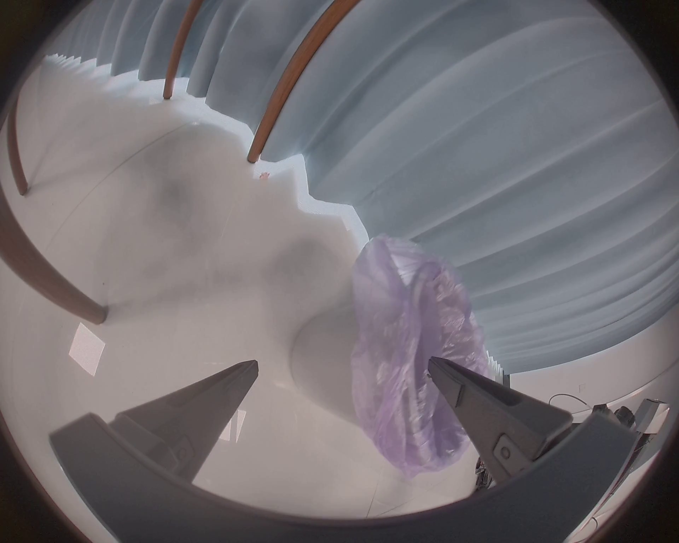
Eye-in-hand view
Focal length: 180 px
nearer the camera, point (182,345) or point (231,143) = point (182,345)
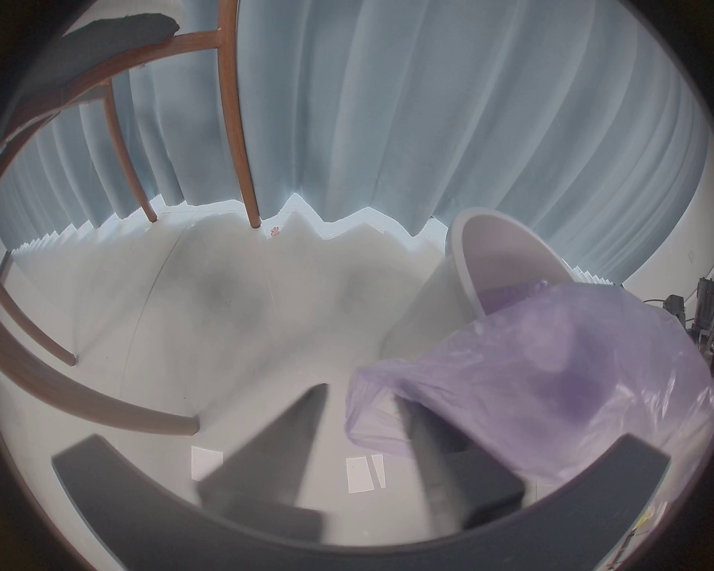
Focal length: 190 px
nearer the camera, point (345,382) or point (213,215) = point (345,382)
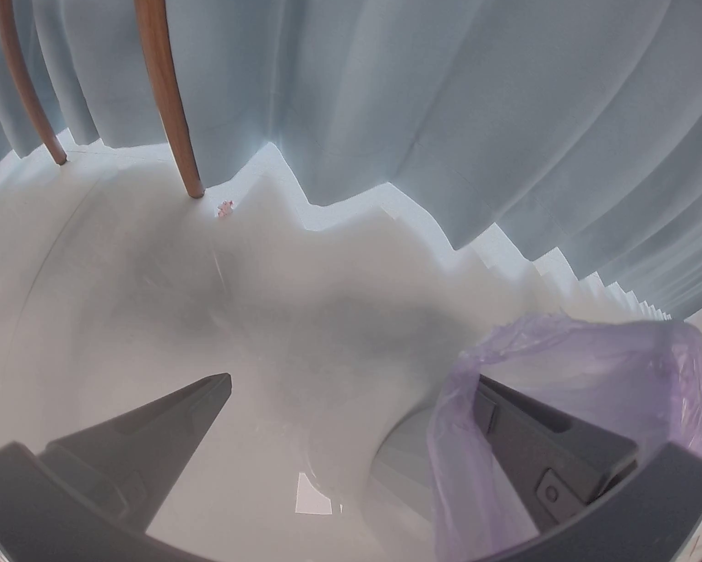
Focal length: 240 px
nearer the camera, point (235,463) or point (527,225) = point (235,463)
